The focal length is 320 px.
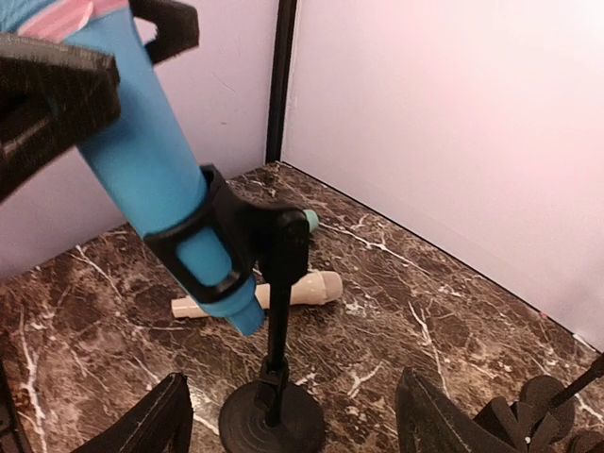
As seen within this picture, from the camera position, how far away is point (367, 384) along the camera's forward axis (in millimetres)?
361

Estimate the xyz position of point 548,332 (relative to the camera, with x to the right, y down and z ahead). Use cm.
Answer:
(45.8, 18.9, 43.4)

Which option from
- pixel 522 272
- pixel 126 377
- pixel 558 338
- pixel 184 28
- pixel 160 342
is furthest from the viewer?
pixel 522 272

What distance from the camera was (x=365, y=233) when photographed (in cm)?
60.4

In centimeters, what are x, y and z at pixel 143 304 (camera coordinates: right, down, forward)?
(-21.2, 10.9, 41.7)

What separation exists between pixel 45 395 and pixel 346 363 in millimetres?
386

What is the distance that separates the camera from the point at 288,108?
75.4cm

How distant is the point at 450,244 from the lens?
1.966ft

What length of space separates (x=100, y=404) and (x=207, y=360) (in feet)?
0.477

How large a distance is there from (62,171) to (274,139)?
1.671 ft

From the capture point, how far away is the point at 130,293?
42.7 cm

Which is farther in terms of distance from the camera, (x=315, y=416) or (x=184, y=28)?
(x=315, y=416)

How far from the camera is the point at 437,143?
54.2 cm

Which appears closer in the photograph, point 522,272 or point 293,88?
point 522,272

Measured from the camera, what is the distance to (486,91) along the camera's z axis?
17.23 inches

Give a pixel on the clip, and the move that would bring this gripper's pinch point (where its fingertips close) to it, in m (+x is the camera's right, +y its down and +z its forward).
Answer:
(247, 231), offset (-0.020, -0.050, 0.047)

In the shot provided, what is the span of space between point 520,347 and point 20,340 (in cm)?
75.8

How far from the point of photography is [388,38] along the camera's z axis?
51.5 centimetres

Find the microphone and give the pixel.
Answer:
(151,179)
